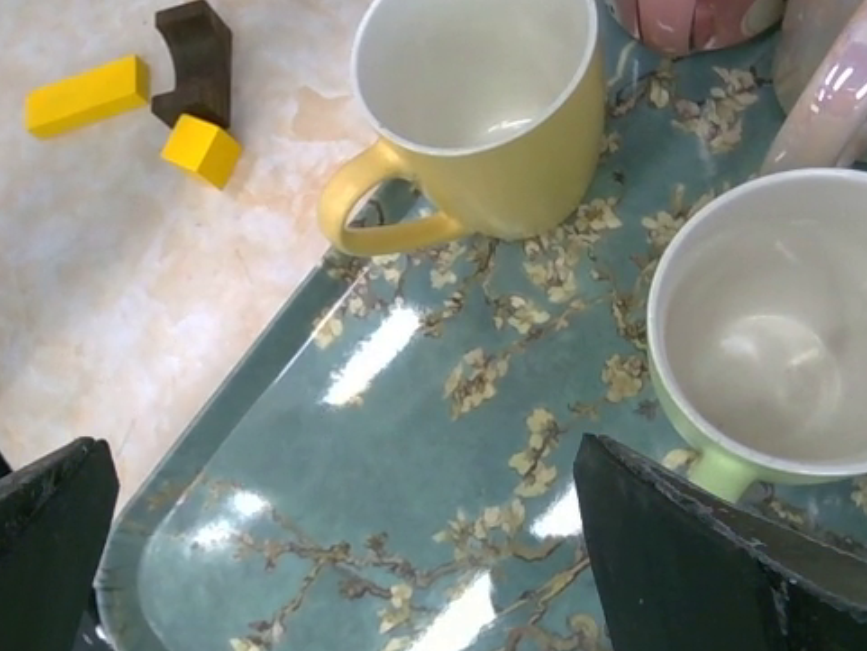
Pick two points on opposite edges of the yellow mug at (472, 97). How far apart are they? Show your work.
Physical size ≈ 7.9 cm
Edges: (359, 97), (602, 97)
Apparent size = 602 − 359 = 243 px
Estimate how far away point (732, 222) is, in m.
0.223
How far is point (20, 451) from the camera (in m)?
0.408
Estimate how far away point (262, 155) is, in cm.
39.8
